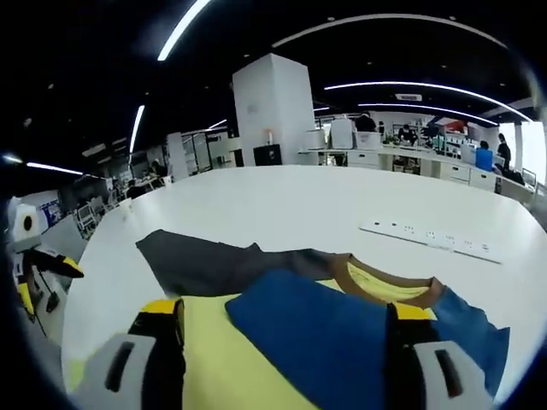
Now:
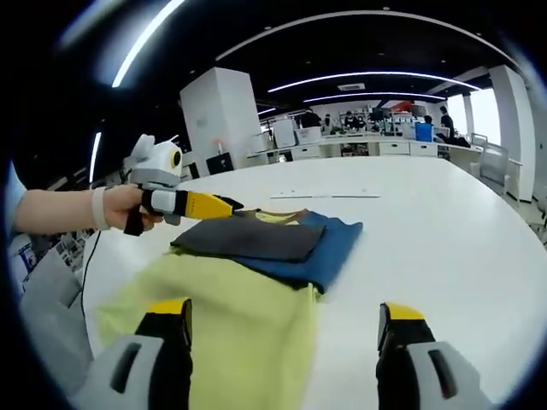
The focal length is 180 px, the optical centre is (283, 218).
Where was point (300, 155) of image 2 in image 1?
[356, 161]
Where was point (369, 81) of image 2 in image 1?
[428, 94]
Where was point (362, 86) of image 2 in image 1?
[419, 98]
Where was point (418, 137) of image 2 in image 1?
[477, 163]
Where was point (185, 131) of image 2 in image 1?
[235, 115]
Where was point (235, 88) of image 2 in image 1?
[291, 79]
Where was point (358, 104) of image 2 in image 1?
[412, 116]
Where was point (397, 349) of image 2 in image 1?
on the gripper
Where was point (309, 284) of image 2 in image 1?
out of view
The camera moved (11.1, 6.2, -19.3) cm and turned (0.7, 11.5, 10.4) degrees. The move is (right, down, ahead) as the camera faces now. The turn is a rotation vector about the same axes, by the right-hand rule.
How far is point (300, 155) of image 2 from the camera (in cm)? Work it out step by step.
Match in image 1: (356, 161)
Lens distortion: too large to triangulate
Estimated depth ≈ 230.1 cm
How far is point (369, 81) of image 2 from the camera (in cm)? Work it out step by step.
Match in image 1: (428, 94)
Lens distortion: too large to triangulate
Estimated depth ≈ 409.5 cm
